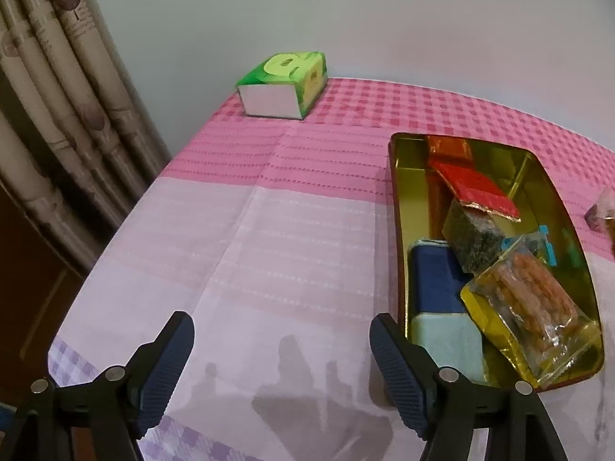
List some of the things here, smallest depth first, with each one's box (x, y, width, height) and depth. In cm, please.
1. dark blue box: [409, 239, 64, 77], 18.5 cm
2. red snack packet: [429, 158, 91, 64], 18.9 cm
3. red snack packet: [426, 135, 47, 30], 23.9 cm
4. green tissue pack: [237, 52, 90, 67], 33.5 cm

